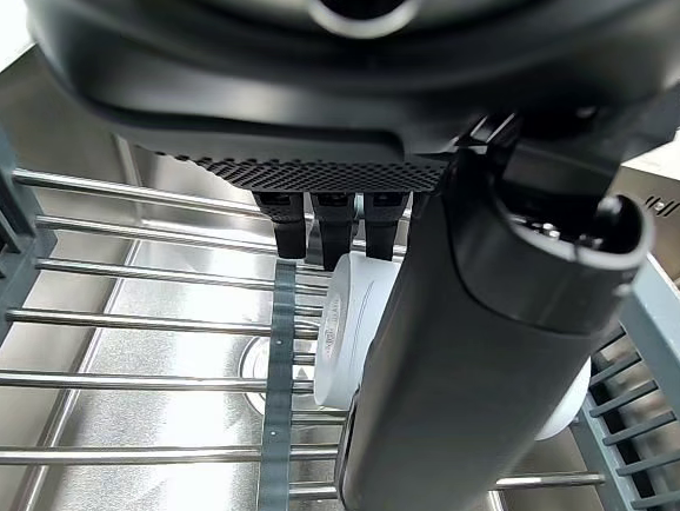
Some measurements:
> What's the z-distance of the point at x=212, y=383 from the camera, in m? Reply in plain English.
From the viewpoint of this photo, the point at x=212, y=383 is 0.187 m away.
> Can you measure the point at x=201, y=135 to the point at x=212, y=383, in m? Reply in plain English.
The point at x=212, y=383 lies at a distance from the point at x=201, y=135 of about 0.156 m.
> Find the depth of the point at x=553, y=139. (Unit: m) Reply in plain English.
The point at x=553, y=139 is at a depth of 0.052 m.
